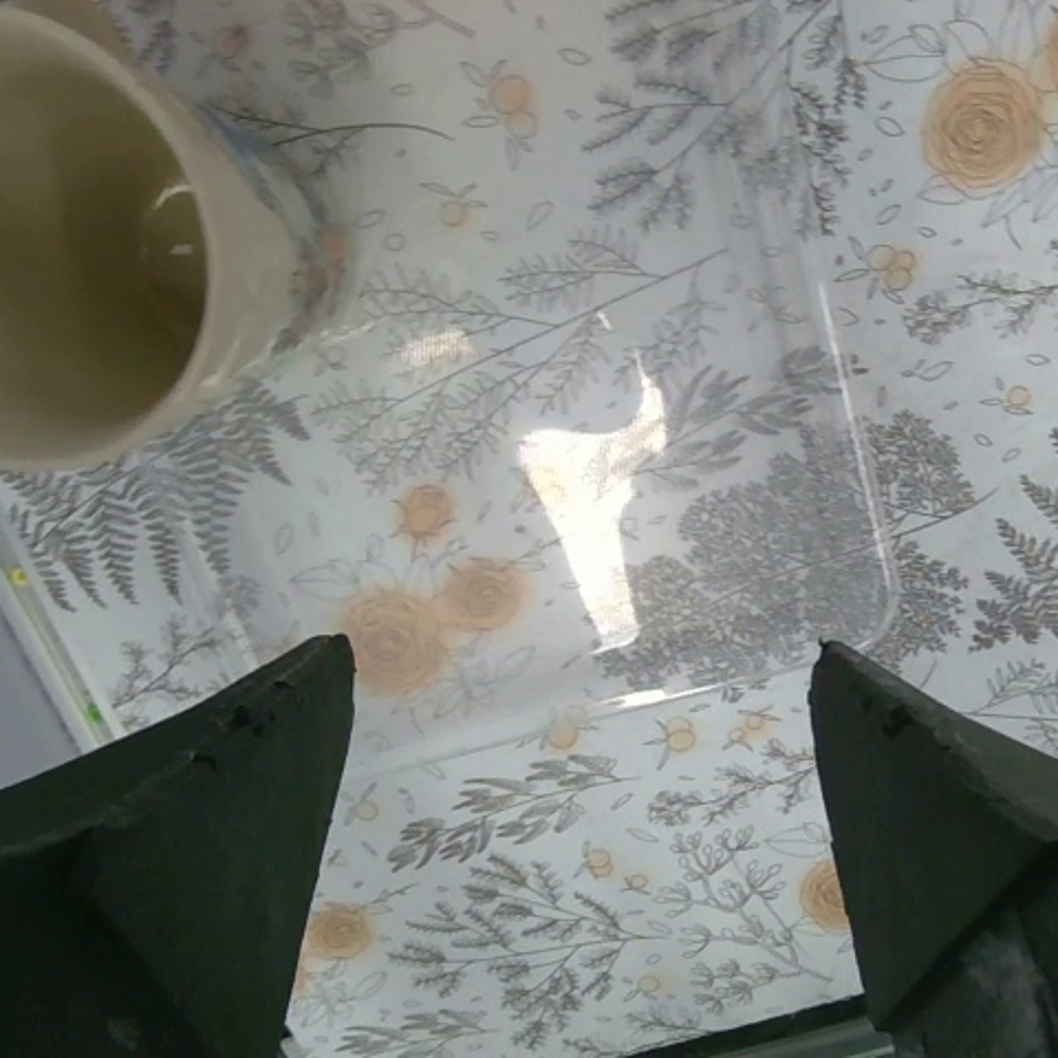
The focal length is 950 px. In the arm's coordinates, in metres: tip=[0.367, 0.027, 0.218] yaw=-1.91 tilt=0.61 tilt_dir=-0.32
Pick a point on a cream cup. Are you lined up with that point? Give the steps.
Cream cup: at (3, 221)
Going straight down, the gripper lands at: (589, 446)
Error right in the picture ≈ -0.149 m
Error up in the picture ≈ 0.071 m
Picture right, in the arm's axes = (cos(yaw), sin(yaw)) = (cos(-1.91), sin(-1.91)) = (-0.333, -0.943)
Picture up, in the arm's axes = (-sin(yaw), cos(yaw)) = (0.943, -0.333)
Move = error right × picture right + error up × picture up = -0.149 × (-0.333, -0.943) + 0.071 × (0.943, -0.333) = (0.117, 0.117) m
Target = tip + move = (0.367, 0.027) + (0.117, 0.117) = (0.484, 0.144) m
Distance to move = √(0.117² + 0.117²) = 0.165 m
Lined up (within 0.02 m)? 0.165 ≥ 0.02, so no
